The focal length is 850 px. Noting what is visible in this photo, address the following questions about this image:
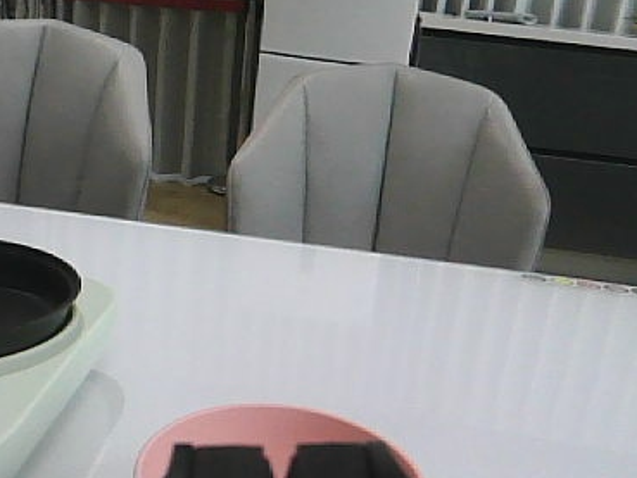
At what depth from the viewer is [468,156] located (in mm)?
1322

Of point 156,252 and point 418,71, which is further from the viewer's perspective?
point 418,71

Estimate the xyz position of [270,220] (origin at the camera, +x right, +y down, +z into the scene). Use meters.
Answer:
(-0.073, -0.029, 1.289)

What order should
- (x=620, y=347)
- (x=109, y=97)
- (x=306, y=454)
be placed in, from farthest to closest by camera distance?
(x=109, y=97), (x=620, y=347), (x=306, y=454)

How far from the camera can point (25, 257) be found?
0.56 m

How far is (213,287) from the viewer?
2.497ft

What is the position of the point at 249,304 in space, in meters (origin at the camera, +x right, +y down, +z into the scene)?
(-0.060, 0.057, 0.732)

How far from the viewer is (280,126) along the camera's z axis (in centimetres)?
130.1

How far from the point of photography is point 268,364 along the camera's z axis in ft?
2.05

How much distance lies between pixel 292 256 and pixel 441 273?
0.504ft

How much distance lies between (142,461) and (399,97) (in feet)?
3.51

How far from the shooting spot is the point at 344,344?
2.227 feet

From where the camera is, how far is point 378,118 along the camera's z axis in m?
1.37

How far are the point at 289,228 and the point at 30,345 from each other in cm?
86.5

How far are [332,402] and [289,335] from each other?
11.4 cm

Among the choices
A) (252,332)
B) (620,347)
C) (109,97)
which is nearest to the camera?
(252,332)

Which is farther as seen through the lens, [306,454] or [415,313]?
[415,313]

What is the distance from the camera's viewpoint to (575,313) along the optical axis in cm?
81.5

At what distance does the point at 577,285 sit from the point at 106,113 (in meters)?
0.77

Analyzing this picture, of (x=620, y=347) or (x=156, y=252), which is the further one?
(x=156, y=252)

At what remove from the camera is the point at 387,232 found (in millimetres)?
1363

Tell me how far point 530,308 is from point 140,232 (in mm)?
400

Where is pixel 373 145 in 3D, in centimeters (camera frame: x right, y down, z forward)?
(8.7, -14.7, 136.4)
